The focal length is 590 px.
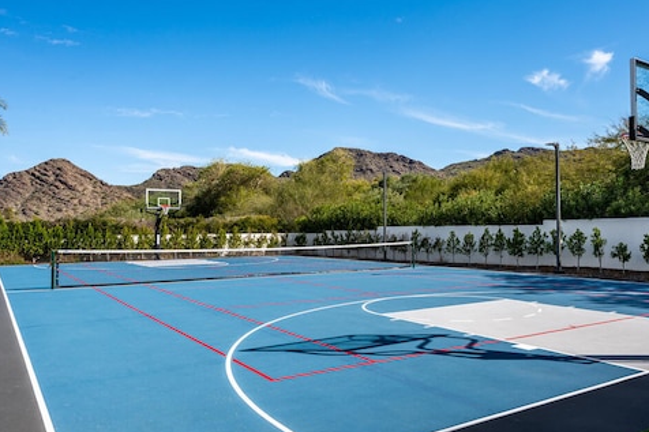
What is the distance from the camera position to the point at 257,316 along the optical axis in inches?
507

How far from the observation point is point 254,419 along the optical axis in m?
6.19

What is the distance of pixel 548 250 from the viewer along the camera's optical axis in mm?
25234

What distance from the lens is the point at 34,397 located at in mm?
7189

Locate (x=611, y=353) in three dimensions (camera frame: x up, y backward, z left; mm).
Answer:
(-2107, -8845, -4392)

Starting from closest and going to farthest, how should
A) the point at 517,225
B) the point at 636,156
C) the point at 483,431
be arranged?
the point at 483,431 < the point at 636,156 < the point at 517,225

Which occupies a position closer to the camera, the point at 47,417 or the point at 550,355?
the point at 47,417

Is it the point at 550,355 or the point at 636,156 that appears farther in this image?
the point at 636,156

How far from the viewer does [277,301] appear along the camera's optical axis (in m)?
15.4

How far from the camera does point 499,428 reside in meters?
5.70

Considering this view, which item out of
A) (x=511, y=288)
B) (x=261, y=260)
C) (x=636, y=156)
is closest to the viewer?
(x=636, y=156)

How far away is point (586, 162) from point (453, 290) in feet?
53.2

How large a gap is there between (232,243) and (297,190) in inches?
629

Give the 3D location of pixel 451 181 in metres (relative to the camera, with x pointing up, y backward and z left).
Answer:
(2.96, -50.21, -11.08)

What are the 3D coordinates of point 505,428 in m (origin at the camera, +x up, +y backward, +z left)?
(-2.06, -5.69, -1.75)

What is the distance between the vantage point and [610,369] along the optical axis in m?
7.87

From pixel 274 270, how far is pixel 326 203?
25566 mm

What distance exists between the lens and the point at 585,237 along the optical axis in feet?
77.9

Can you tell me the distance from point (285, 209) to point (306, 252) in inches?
517

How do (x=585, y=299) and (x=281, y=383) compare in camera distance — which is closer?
(x=281, y=383)

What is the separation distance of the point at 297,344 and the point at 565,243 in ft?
59.7

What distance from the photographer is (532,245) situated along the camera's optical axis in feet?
84.6

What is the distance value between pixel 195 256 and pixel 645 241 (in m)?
25.4
